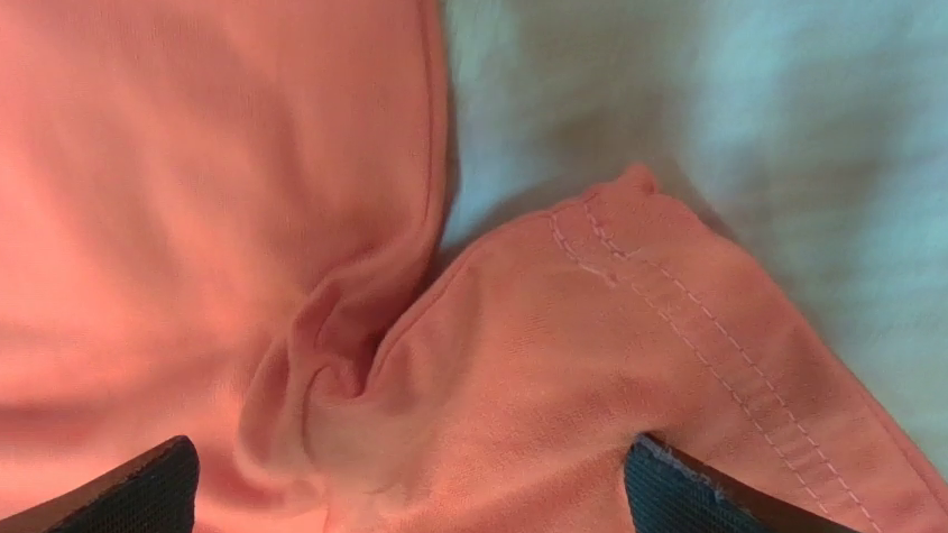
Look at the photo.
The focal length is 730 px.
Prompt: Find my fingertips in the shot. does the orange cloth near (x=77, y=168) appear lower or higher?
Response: higher

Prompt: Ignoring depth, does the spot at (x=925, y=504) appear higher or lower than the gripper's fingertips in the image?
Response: lower

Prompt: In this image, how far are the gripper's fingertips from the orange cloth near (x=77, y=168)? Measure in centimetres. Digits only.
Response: 9.0

